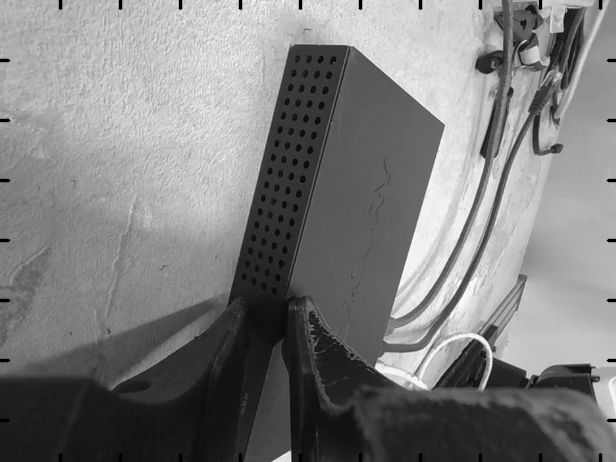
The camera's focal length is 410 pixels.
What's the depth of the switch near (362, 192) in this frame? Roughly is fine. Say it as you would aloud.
Sixteen centimetres
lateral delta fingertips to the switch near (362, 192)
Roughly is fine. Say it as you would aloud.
Right: three centimetres
